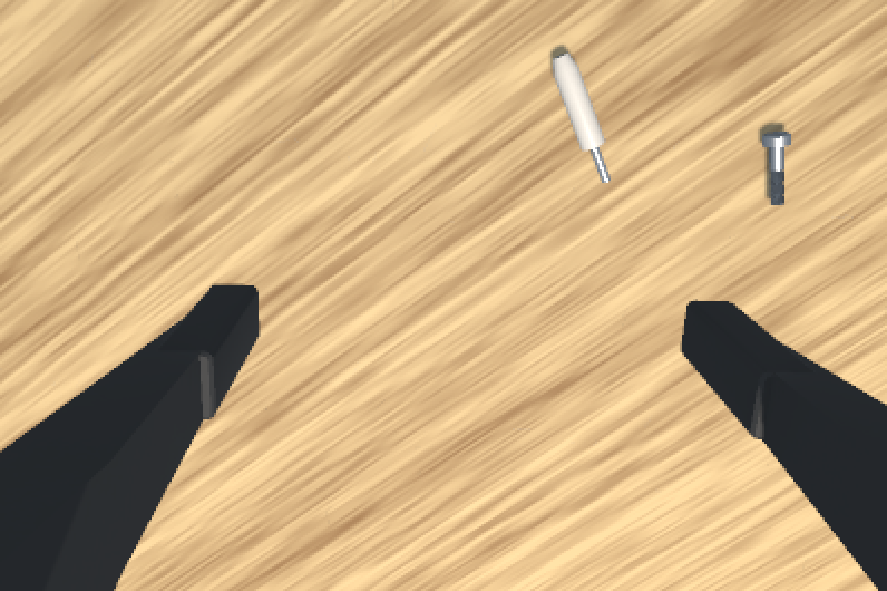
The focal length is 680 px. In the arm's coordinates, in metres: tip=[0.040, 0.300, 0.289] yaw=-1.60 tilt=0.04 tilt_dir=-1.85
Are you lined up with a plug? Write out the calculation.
Plug: at (580, 110)
Spot straight below the gripper: (426, 147)
Gap right in the image ~ 0.064 m
Gap up in the image ~ 0.020 m
Image right, in the arm's axes = (cos(yaw), sin(yaw)) = (cos(-1.60), sin(-1.60)) = (-0.029, -1.000)
Image up, in the arm's axes = (-sin(yaw), cos(yaw)) = (1.000, -0.029)
Move = gap right * image right + gap up * image up = 0.064 * (-0.029, -1.000) + 0.020 * (1.000, -0.029) = (0.018, -0.065) m
Target = tip + move = (0.040, 0.300) + (0.018, -0.065) = (0.058, 0.235) m
Length of the move = sqrt(0.018**2 + (-0.065)**2) = 0.067 m
Lined up (within 0.02 m)? 0.067 >= 0.02, so no
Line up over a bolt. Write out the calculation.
Bolt: at (776, 163)
Spot straight below the gripper: (426, 147)
Gap right in the image ~ 0.155 m
Gap up in the image ~ -0.001 m
Image right, in the arm's axes = (cos(yaw), sin(yaw)) = (cos(-1.60), sin(-1.60)) = (-0.029, -1.000)
Image up, in the arm's axes = (-sin(yaw), cos(yaw)) = (1.000, -0.029)
Move = gap right * image right + gap up * image up = 0.155 * (-0.029, -1.000) + (-0.001) * (1.000, -0.029) = (-0.005, -0.155) m
Target = tip + move = (0.040, 0.300) + (-0.005, -0.155) = (0.035, 0.145) m
Length of the move = sqrt((-0.005)**2 + (-0.155)**2) = 0.155 m
Already lined up (within 0.02 m)? 0.155 >= 0.02, so no
